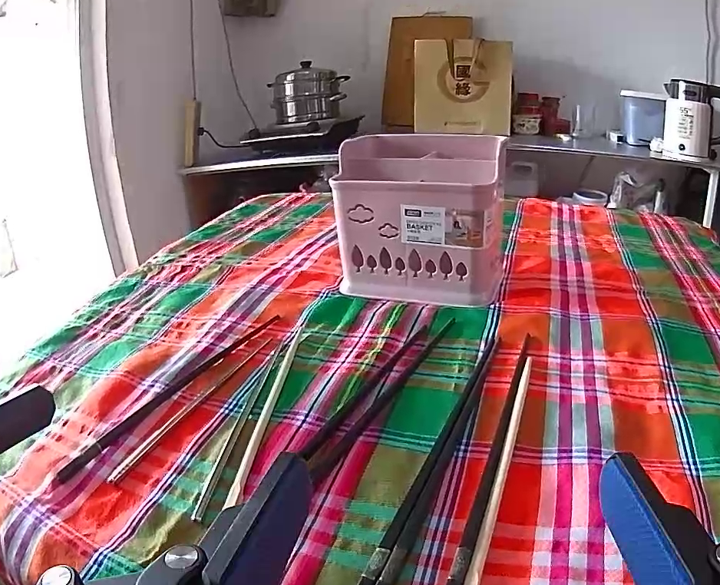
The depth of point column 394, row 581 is 181 millimeters.
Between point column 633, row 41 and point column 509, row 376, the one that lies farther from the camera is point column 633, row 41.
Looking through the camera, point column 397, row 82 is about 1672 millimeters away.
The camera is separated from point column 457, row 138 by 444 millimeters.
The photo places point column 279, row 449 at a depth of 271 millimeters.
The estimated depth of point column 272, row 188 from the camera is 1692 millimeters.
